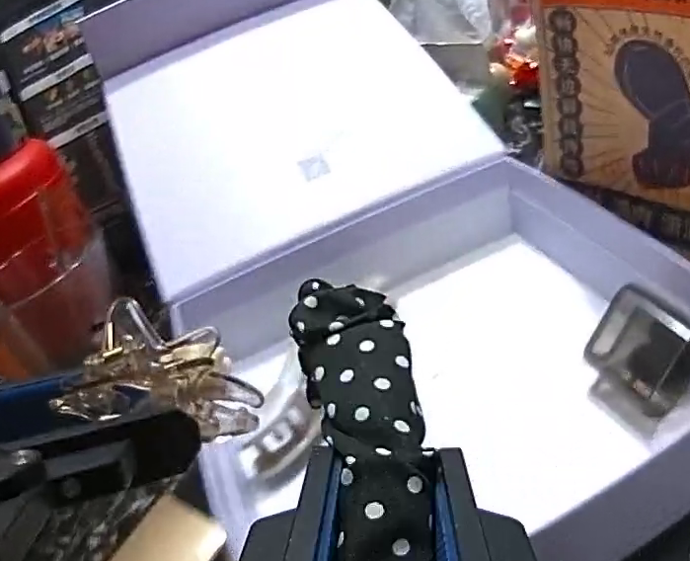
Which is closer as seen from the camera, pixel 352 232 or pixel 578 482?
pixel 578 482

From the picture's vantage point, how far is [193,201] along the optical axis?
0.362 m

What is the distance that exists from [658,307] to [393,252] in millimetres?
168

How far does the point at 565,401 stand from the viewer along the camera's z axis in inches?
10.48

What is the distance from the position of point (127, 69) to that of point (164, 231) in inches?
6.61

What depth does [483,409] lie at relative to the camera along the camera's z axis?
27.9 centimetres

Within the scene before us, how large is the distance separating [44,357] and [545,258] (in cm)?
29.4

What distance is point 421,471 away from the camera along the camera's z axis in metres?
0.107

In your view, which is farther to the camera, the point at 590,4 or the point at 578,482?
the point at 590,4

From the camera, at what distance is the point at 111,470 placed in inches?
5.05

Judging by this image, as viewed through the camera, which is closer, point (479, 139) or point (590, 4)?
point (590, 4)

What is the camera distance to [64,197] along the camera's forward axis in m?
0.391

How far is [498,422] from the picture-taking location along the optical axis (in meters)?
0.270

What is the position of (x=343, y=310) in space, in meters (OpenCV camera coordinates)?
(0.000, 0.007, 0.145)

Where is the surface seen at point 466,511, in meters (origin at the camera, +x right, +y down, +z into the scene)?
(0.020, 0.038, 0.093)

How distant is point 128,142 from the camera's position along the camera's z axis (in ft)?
1.290

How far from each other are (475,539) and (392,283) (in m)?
0.287
